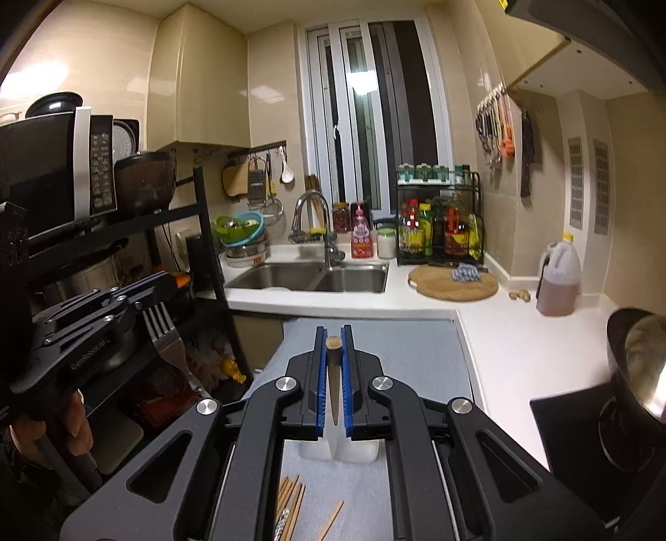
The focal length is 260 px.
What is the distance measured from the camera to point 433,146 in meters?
1.139

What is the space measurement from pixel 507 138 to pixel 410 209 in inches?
21.63

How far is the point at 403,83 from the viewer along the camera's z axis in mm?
1049

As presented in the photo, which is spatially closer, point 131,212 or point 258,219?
point 131,212

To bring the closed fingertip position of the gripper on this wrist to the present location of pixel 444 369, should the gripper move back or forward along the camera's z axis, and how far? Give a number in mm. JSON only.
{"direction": "forward", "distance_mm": 407}

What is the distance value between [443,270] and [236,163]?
126.4 cm

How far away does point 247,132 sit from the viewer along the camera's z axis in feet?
4.051

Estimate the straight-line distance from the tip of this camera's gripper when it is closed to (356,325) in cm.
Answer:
66.0

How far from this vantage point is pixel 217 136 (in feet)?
3.317

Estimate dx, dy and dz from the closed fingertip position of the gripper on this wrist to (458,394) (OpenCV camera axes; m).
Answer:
(0.266, 0.223, 0.324)

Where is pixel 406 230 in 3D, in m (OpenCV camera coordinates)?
(0.327, -0.187, 1.098)

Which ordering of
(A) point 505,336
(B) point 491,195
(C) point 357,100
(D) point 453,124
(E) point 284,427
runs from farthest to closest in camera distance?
(C) point 357,100 > (D) point 453,124 > (B) point 491,195 > (A) point 505,336 > (E) point 284,427

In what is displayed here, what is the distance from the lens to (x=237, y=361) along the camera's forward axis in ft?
3.255

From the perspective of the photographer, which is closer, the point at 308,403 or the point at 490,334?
the point at 308,403

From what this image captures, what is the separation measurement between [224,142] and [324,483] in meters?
1.354

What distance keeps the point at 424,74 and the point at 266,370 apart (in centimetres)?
151.5

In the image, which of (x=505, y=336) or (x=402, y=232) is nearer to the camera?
(x=505, y=336)

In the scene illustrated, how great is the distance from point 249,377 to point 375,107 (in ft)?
4.866

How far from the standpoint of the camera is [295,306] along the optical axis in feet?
2.791

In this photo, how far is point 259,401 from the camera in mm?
66

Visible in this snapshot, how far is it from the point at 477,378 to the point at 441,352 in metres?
0.165

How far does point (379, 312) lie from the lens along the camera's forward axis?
77.8 centimetres

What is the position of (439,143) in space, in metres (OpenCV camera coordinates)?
(0.548, -0.664, 1.111)

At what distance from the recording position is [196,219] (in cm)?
118.9

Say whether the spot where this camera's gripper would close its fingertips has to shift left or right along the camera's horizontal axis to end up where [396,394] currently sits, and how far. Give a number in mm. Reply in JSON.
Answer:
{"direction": "right", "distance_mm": 18}

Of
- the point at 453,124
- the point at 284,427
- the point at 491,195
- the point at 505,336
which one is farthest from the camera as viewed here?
the point at 453,124

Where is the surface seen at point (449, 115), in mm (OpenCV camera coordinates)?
(580, -784, 1001)
